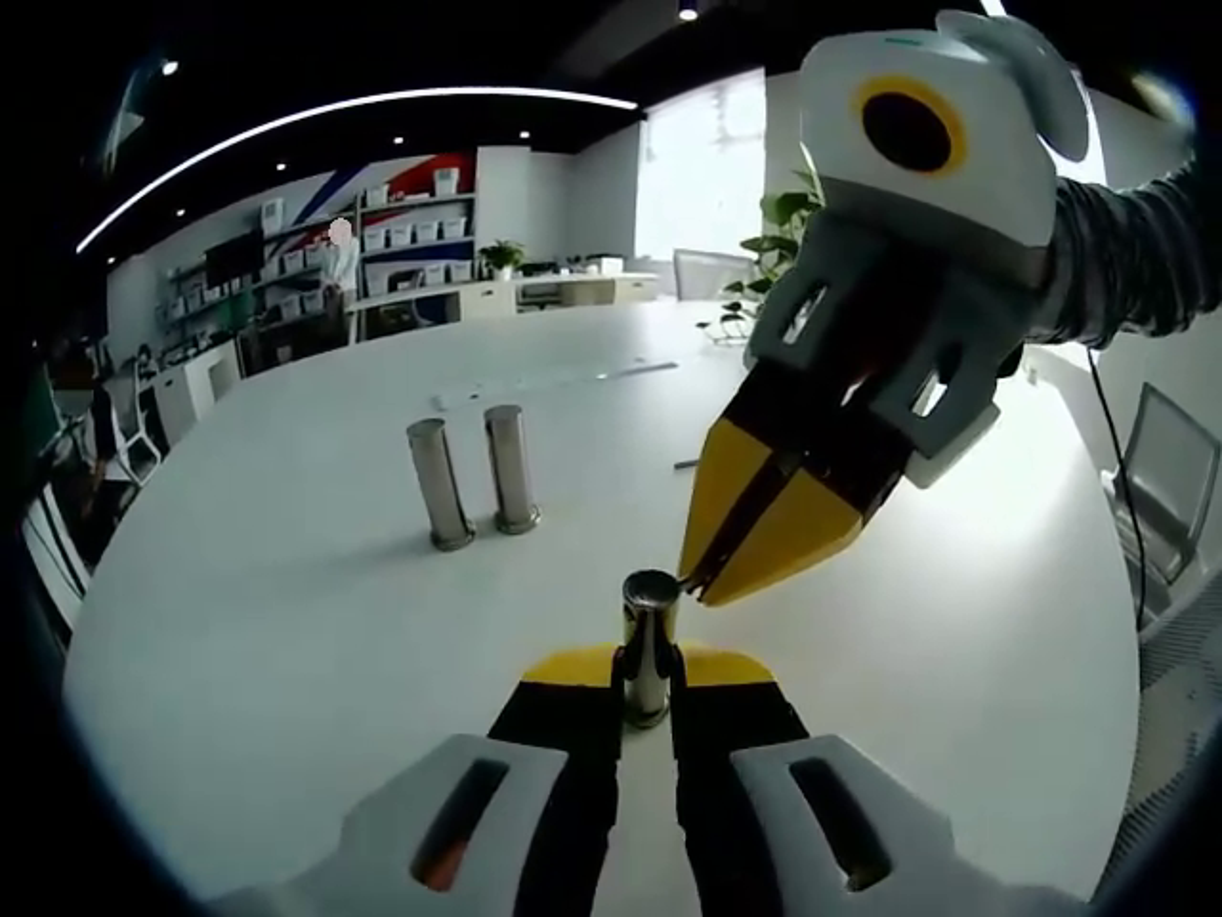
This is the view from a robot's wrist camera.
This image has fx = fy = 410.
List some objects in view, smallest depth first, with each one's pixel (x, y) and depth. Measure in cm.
green potted plant: [785, 214]; 64.3 cm
gray mesh chair: [699, 276]; 155.6 cm
green potted plant: [503, 256]; 282.4 cm
white storage bin: [312, 302]; 340.2 cm
white storage bin: [373, 239]; 356.2 cm
white storage bin: [445, 180]; 369.5 cm
white storage bin: [426, 232]; 388.4 cm
white storage bin: [461, 272]; 430.8 cm

